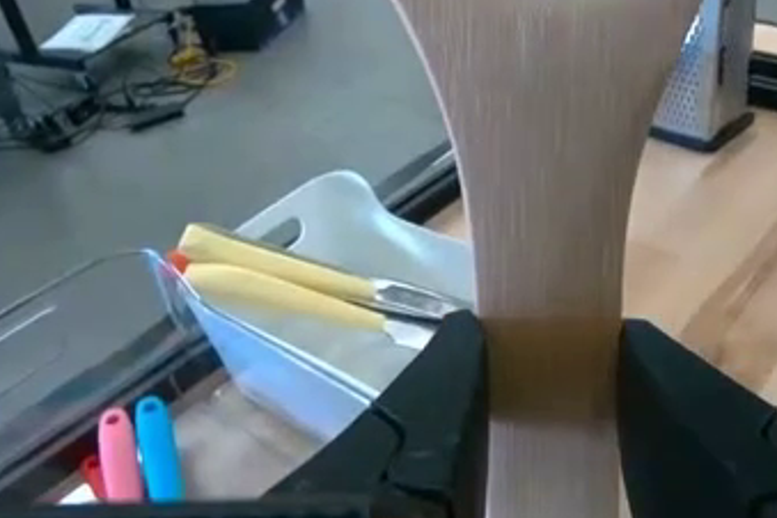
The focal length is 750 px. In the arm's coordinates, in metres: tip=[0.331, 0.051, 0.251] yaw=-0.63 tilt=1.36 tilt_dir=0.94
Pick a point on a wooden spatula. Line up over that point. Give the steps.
Wooden spatula: at (537, 53)
Spot straight below the gripper: (554, 349)
Gap right in the image ≈ -0.003 m
Gap up in the image ≈ 0.004 m
Image right, in the arm's axes = (cos(yaw), sin(yaw)) = (cos(-0.63), sin(-0.63)) = (0.808, -0.589)
Image up, in the arm's axes = (-sin(yaw), cos(yaw)) = (0.589, 0.808)
Move = gap right · image right + gap up · image up = -0.003 · (0.808, -0.589) + 0.004 · (0.589, 0.808) = (0.000, 0.005) m
Goal = tip + move = (0.331, 0.051) + (0.000, 0.005) = (0.331, 0.056) m
Length of the move = √(0.000² + 0.005²) = 0.005 m
Already lined up (within 0.02 m)? 0.005 < 0.02, so yes
